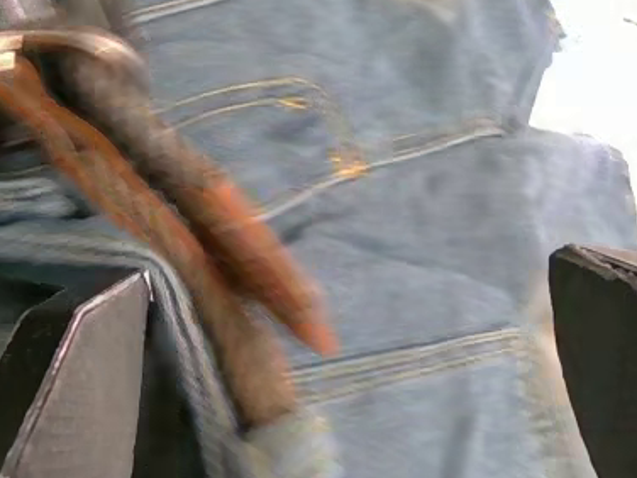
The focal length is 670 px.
- pixel [461, 319] distance from viewpoint: 26.8 centimetres
- pixel [576, 83] minus pixel [432, 177] depth: 19.5 centimetres
- pixel [444, 258] camera distance: 27.4 centimetres
- more remote of pixel [187, 46] and pixel [238, 433]: Pixel [187, 46]
- viewer distance to pixel [321, 102]: 25.8 centimetres
- pixel [432, 177] / pixel [461, 319] distance: 6.2 centimetres
